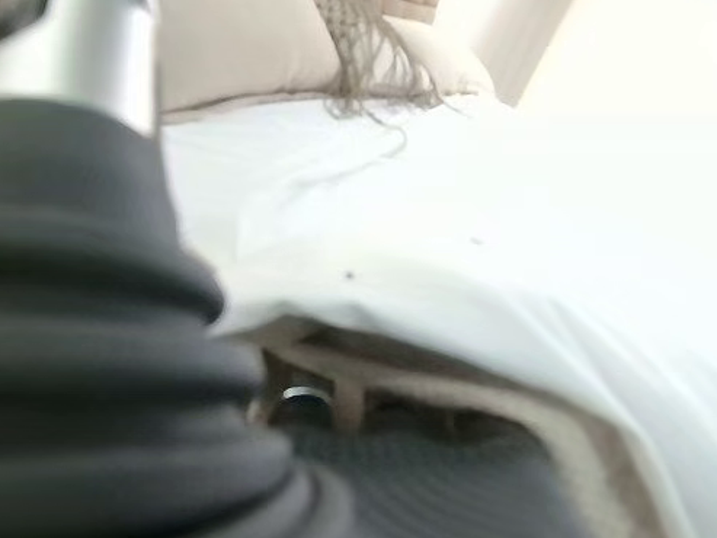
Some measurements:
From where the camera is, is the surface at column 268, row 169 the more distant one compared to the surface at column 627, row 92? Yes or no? No.
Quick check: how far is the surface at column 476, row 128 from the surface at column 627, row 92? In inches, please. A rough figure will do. ~83 inches.
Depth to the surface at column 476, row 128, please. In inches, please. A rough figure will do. ~45 inches.
